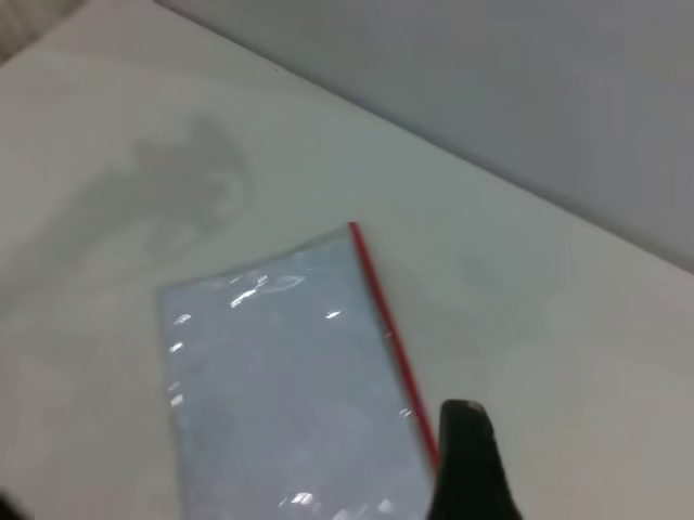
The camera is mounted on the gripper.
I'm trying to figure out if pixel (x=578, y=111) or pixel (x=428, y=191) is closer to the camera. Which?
Pixel (x=578, y=111) is nearer.
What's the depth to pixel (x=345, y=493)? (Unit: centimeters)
Depth: 57.9 centimeters.
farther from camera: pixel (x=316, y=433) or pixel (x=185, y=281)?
The more distant is pixel (x=185, y=281).
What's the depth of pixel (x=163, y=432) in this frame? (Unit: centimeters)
Somewhere near 62.0 centimeters.
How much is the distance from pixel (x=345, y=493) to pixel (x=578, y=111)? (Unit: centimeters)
They're about 39.6 centimeters apart.
